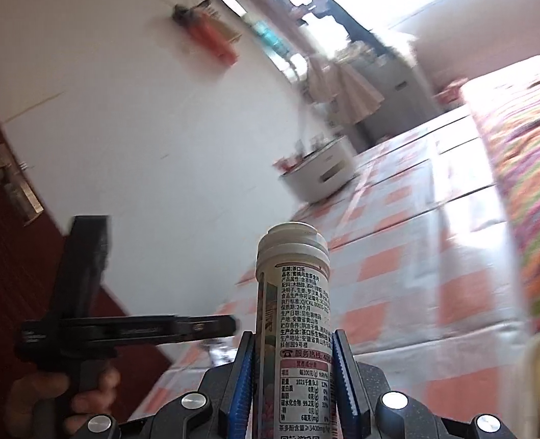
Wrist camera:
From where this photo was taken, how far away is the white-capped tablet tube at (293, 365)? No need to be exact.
Maybe 9 centimeters.
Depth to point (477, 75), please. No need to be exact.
The camera is 195 centimeters from point (477, 75).
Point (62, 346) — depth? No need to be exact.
17 centimeters.
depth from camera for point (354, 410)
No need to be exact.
Close to 7 centimeters.
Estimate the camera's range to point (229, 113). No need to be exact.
125 centimeters or so.
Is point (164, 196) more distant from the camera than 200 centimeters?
Nope
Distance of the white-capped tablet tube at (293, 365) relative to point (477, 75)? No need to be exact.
roughly 278 centimeters
